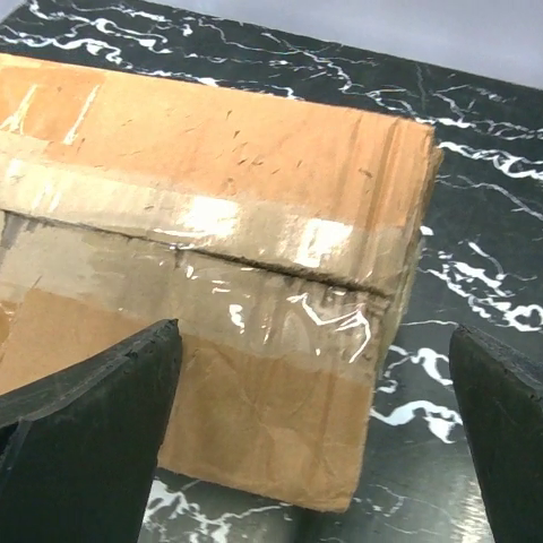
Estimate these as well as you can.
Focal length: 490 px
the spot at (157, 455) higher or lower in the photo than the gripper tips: lower
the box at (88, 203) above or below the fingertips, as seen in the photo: above
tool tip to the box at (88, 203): 9.0 cm
